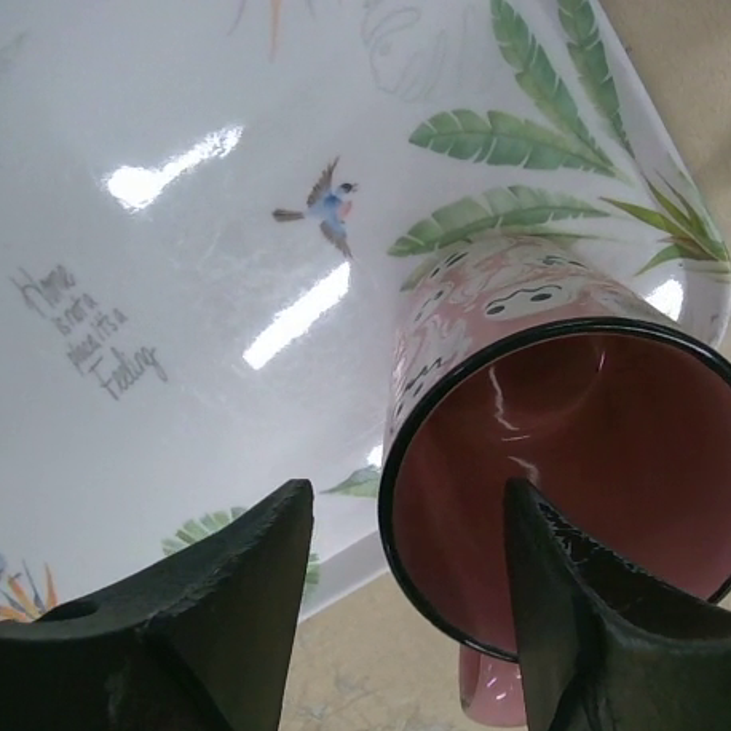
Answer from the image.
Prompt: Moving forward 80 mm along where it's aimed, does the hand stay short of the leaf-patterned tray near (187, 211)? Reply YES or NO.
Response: YES

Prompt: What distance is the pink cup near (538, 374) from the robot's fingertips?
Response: approximately 10.5 cm

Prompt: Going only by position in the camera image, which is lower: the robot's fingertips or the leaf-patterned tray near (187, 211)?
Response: the robot's fingertips

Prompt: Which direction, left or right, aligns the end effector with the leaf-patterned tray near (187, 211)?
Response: left

